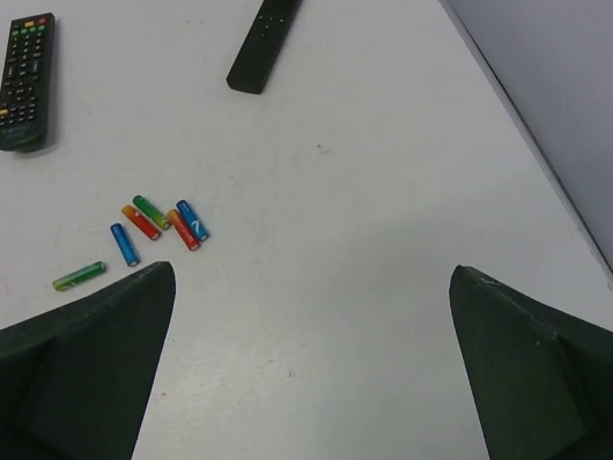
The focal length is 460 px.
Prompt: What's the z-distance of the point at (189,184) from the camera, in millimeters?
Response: It's about 427 mm away.

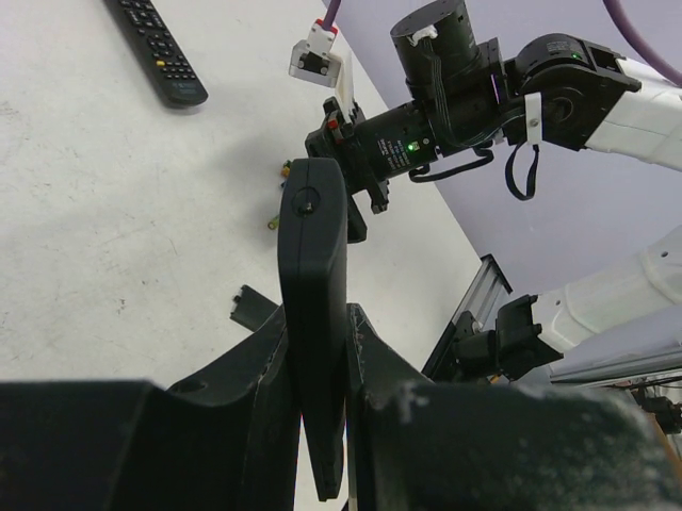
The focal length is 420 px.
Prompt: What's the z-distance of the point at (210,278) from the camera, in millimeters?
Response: It's about 386 mm away.

